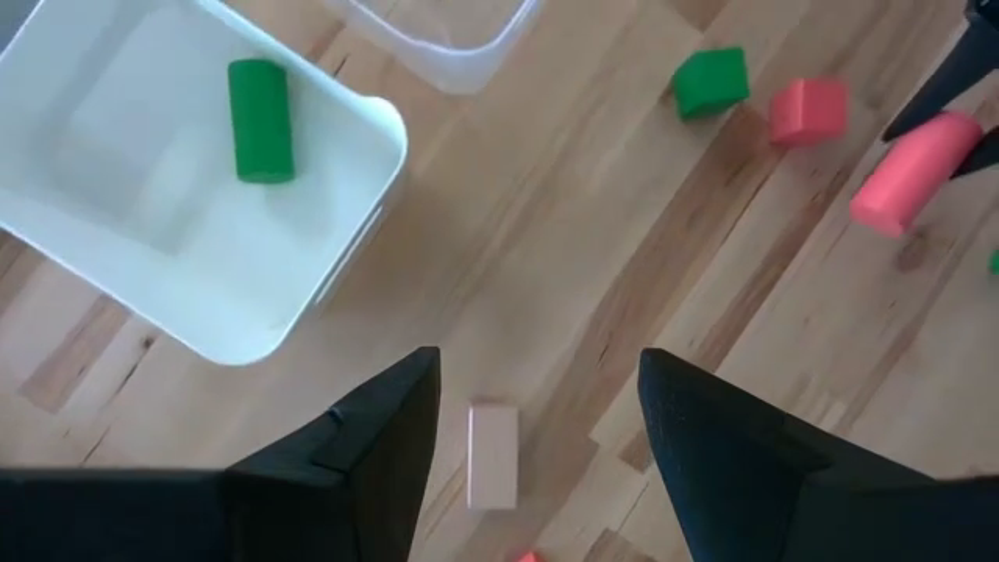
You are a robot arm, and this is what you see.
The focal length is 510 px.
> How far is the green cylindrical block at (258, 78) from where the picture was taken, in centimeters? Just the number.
26.9
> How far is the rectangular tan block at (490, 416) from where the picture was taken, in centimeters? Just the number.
30.5
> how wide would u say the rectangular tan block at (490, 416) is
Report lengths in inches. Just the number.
1.1
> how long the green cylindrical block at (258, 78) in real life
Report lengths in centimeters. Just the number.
6.5
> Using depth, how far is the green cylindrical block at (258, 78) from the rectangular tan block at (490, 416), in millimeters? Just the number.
229
